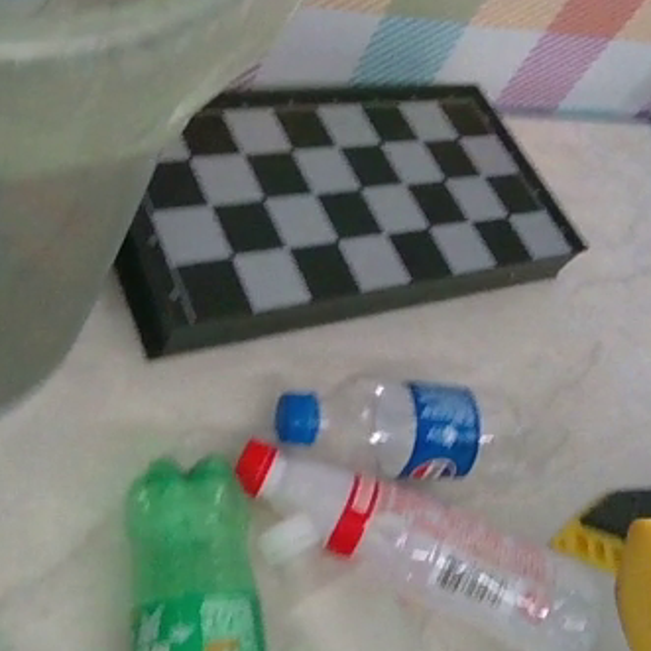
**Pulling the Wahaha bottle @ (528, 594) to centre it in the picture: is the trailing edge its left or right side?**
right

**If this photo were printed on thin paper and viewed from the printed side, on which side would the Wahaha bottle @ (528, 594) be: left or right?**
right

